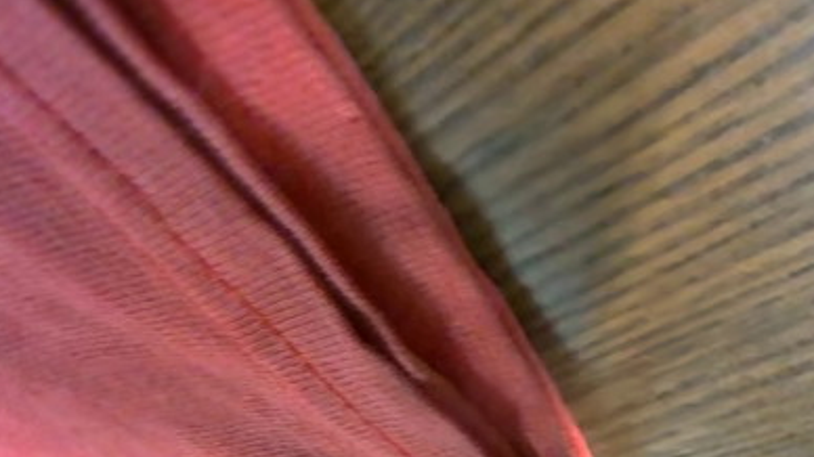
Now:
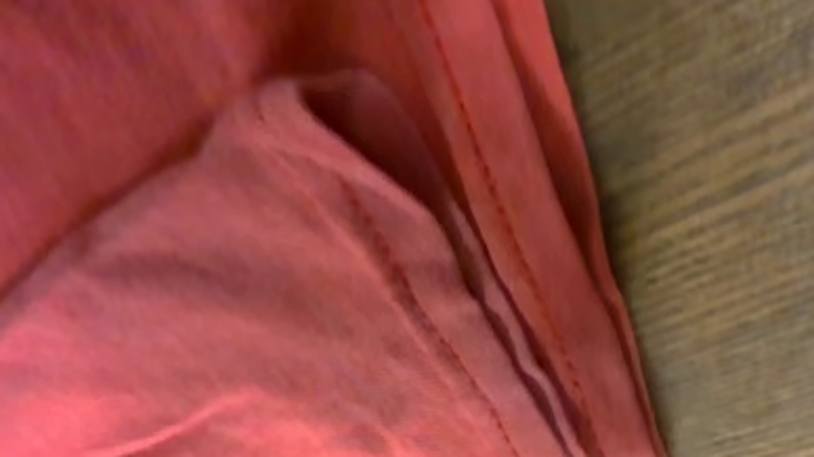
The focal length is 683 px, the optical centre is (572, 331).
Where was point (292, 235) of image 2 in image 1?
out of view
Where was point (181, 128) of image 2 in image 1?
out of view
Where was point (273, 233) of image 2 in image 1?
out of view
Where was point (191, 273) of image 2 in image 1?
out of view
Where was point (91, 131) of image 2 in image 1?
out of view
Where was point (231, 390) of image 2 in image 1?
out of view
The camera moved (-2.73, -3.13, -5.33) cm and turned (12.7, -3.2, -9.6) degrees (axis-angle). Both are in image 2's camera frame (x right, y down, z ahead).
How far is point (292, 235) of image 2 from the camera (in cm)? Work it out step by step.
In image 1: out of view, so can't triangulate
Estimated depth ~ 11.2 cm
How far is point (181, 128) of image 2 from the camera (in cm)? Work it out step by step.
In image 1: out of view, so can't triangulate
Estimated depth ~ 10.8 cm
